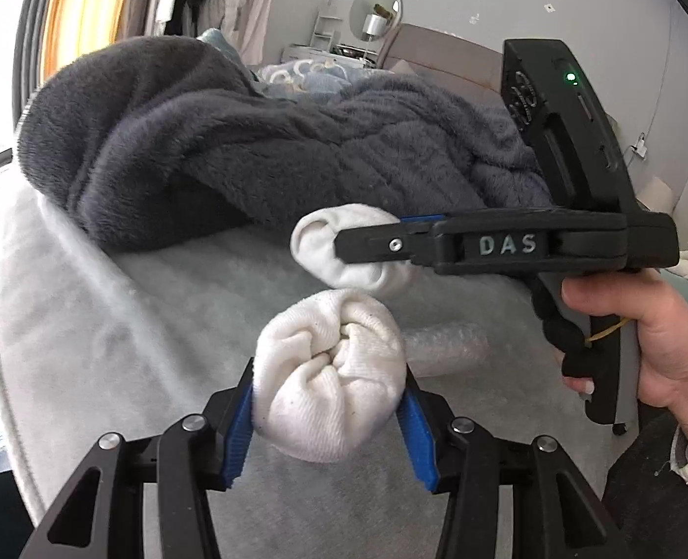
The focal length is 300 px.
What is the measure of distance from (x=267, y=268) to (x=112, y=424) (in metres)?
0.163

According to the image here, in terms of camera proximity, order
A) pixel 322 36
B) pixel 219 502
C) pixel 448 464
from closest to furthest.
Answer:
pixel 448 464, pixel 219 502, pixel 322 36

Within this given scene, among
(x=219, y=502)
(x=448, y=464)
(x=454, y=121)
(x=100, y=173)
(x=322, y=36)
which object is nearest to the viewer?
(x=448, y=464)

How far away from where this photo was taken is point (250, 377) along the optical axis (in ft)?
0.321

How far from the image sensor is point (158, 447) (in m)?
0.057

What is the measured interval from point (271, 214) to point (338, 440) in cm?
17.3

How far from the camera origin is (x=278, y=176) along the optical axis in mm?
200

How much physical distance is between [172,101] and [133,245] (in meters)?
0.111

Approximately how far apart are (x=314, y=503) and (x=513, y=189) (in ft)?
1.192

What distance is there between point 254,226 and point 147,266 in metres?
0.114

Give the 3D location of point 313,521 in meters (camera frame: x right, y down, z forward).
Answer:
(-0.011, 0.103, 0.098)

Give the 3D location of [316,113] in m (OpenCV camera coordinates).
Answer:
(-0.027, -0.176, 0.286)

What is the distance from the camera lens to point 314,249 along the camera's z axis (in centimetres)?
16.9

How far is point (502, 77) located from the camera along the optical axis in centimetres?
13.4

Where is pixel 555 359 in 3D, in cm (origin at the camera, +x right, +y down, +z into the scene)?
(21.2, 7.7, 24.1)

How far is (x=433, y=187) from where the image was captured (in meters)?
0.287

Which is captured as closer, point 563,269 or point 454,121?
point 563,269

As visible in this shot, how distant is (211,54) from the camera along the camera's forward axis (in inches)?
8.73

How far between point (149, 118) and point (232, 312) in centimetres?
14.3

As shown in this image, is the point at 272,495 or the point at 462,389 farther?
the point at 462,389

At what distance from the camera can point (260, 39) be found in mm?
1405

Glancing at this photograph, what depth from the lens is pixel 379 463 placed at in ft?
0.424

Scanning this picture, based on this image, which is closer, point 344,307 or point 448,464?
point 448,464
